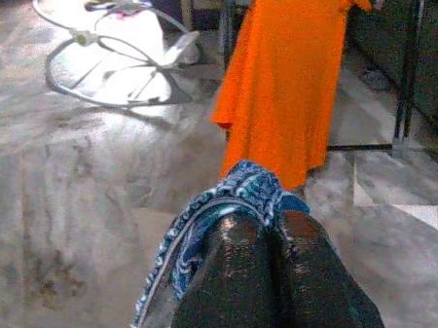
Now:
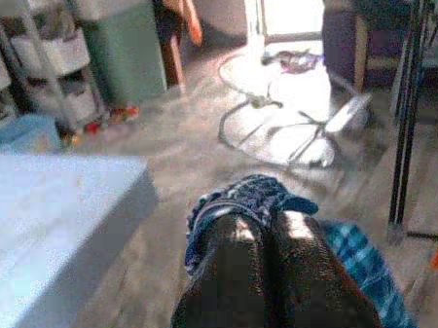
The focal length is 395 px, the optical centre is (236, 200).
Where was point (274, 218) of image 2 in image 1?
on the gripper
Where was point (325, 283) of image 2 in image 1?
on the gripper
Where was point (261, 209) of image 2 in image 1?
on the gripper
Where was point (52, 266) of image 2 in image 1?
out of view
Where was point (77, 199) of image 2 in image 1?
out of view
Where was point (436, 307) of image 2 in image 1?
hidden
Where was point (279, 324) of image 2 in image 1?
on the gripper
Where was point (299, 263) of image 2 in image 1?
on the gripper
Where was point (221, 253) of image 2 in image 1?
on the gripper
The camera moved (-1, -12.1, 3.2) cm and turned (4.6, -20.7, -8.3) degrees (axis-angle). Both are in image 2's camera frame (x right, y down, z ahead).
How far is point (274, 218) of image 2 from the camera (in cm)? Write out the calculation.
In image 1: it moves with the camera, so can't triangulate
Estimated depth ≈ 8.9 cm
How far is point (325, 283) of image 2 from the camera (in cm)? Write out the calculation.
In image 1: it moves with the camera, so can't triangulate
Estimated depth ≈ 6.4 cm
